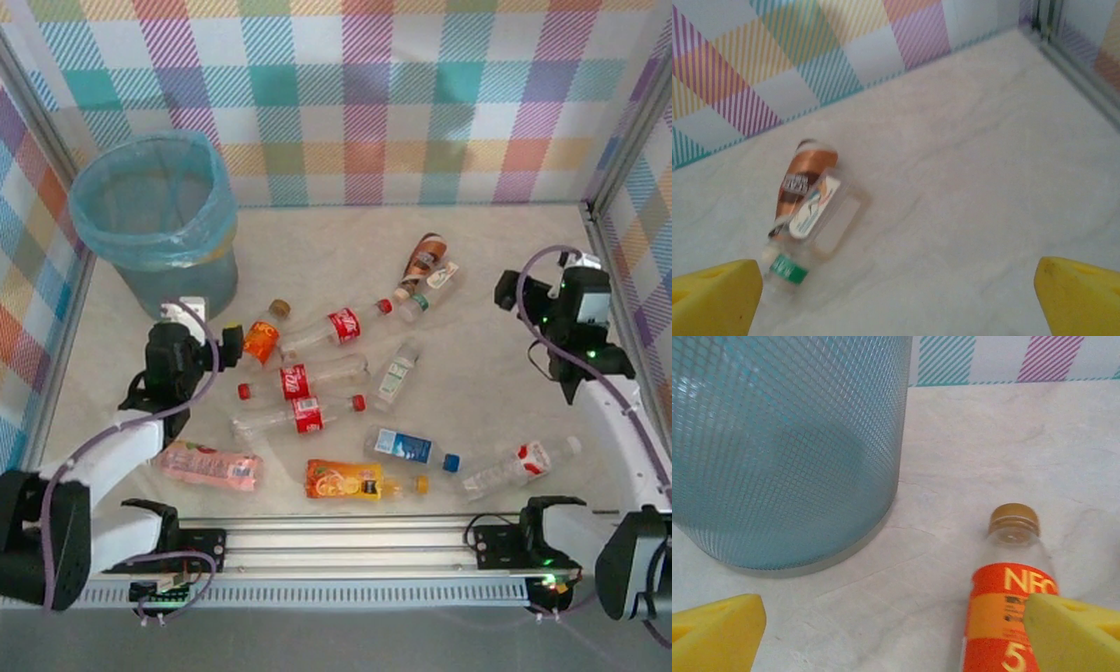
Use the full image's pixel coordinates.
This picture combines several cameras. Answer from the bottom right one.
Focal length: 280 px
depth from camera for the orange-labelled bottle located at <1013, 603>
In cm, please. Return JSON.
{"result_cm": 15.9}

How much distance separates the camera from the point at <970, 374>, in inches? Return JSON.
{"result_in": 18.3}

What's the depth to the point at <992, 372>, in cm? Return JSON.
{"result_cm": 46.4}

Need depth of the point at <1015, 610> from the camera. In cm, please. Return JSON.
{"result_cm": 15.6}

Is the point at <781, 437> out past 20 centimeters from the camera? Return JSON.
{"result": false}

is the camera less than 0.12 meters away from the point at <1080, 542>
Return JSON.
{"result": false}

